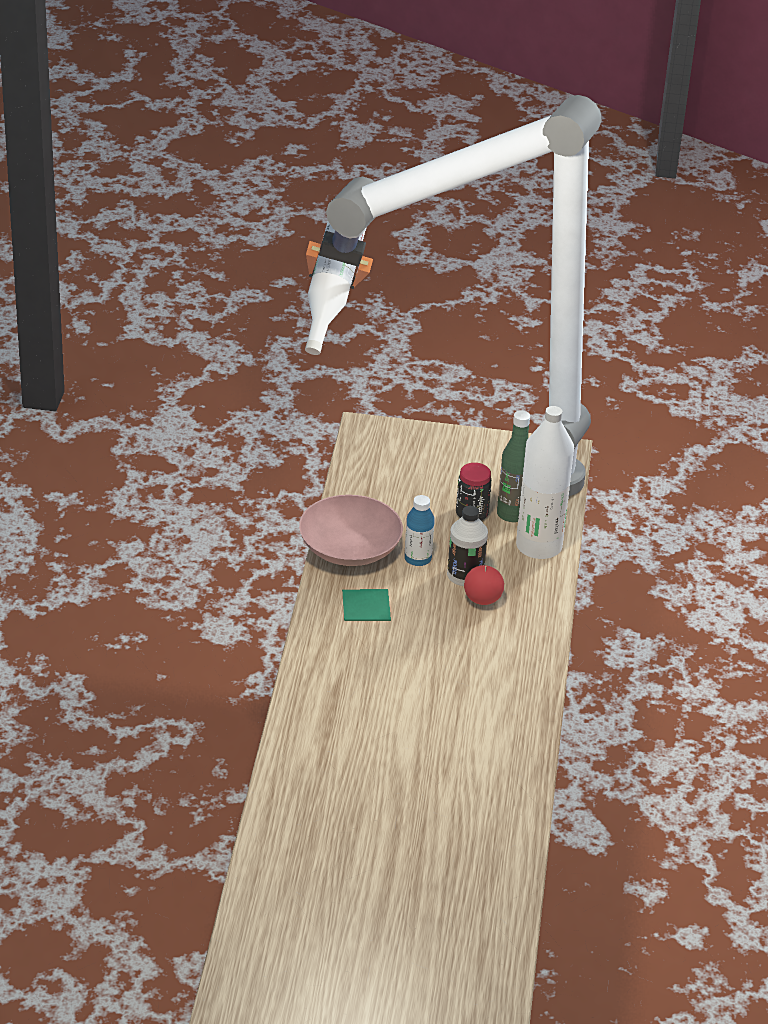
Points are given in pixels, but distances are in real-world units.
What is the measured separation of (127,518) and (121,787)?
34.07 inches

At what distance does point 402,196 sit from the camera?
165.42 inches

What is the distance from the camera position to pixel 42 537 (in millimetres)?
5342

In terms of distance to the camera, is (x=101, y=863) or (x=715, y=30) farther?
(x=715, y=30)

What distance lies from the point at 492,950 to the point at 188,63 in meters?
4.11

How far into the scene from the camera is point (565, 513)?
172.21 inches

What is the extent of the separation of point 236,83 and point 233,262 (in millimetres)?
992

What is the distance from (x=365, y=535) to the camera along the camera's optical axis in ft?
14.55

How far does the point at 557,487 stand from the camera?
4.31 m

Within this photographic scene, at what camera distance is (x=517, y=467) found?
14.468 feet

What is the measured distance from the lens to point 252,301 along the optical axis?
613.6cm

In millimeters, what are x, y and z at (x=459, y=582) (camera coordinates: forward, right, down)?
(4334, 139, 130)

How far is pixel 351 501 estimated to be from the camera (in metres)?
4.46

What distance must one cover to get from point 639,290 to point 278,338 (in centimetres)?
99.2

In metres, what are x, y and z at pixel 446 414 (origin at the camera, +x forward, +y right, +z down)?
(5.782, 0.154, -0.239)

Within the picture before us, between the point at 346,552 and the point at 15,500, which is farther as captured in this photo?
the point at 15,500

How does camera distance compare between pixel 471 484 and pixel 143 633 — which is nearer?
pixel 471 484
